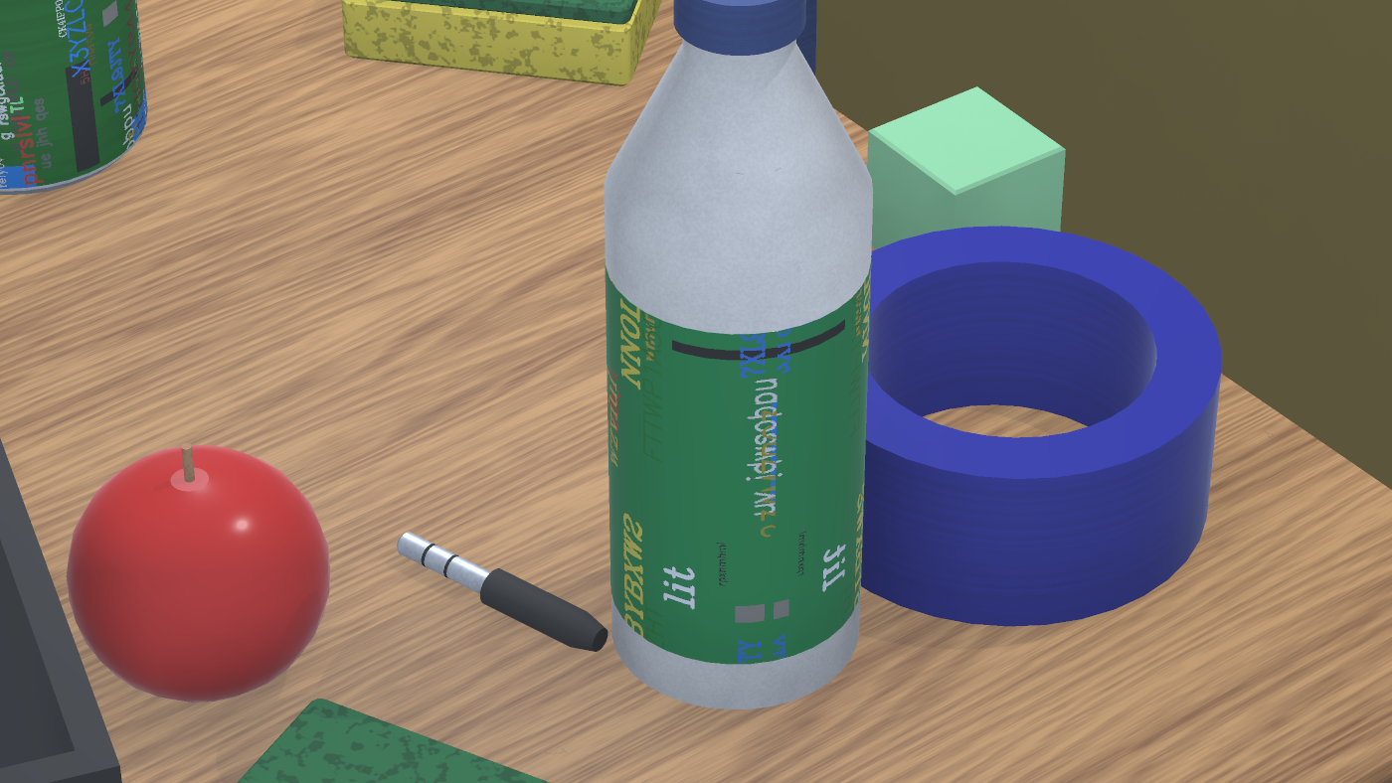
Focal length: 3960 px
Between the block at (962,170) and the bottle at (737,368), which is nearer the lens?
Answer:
the bottle
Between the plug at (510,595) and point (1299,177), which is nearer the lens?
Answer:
the plug at (510,595)
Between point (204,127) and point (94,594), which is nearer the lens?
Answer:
point (94,594)
